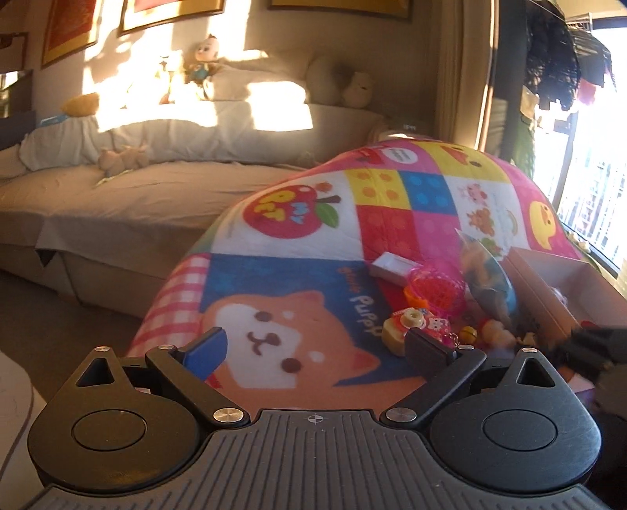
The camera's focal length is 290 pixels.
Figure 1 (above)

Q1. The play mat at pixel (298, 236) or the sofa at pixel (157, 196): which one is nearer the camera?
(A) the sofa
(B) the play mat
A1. B

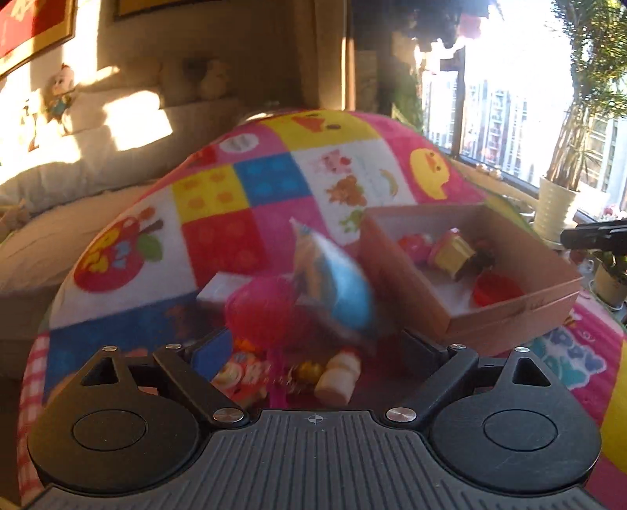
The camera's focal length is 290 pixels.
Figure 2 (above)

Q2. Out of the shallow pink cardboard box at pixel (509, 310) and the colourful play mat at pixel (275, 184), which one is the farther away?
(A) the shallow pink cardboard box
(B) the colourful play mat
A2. B

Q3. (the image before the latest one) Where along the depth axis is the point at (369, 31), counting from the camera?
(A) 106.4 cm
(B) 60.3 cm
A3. A

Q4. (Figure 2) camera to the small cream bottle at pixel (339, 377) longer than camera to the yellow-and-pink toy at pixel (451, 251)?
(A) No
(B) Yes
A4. A

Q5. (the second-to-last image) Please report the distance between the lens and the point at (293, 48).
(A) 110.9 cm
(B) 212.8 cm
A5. A

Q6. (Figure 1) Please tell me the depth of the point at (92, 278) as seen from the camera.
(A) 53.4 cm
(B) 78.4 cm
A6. B

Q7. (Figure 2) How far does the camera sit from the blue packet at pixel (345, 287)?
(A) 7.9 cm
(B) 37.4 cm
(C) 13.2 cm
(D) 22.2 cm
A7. D

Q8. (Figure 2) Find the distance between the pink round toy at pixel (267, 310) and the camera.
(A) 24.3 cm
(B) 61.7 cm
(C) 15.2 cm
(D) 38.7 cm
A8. A

